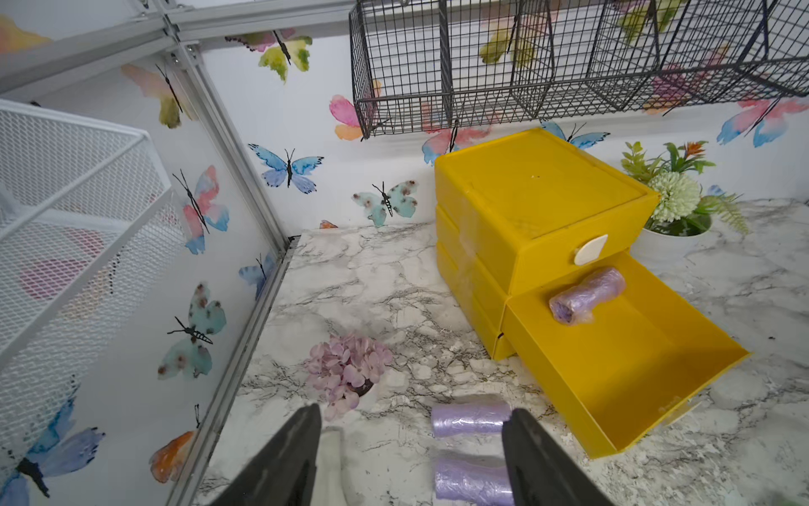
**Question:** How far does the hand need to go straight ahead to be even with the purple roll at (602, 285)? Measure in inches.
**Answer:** Around 10 in to go.

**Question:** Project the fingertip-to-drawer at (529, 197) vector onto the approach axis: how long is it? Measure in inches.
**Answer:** The drawer at (529, 197) is 10 in ahead.

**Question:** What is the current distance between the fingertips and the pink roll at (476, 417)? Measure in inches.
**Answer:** It measures 12 in.

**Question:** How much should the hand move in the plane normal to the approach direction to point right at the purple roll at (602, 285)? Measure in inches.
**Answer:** The gripper should go 10 in right and 4 in down.

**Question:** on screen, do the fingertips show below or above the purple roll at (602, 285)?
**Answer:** In the image, the fingertips are below the purple roll at (602, 285).

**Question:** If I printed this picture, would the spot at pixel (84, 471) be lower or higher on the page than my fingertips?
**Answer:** The spot at pixel (84, 471) is lower in the picture.

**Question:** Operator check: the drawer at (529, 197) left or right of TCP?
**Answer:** Right, as far as I can tell.

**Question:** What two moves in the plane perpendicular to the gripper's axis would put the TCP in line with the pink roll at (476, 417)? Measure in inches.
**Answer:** In the tool frame, pointing the fingers straight at the pink roll at (476, 417) calls for a shift of 3 in right and 9 in down.

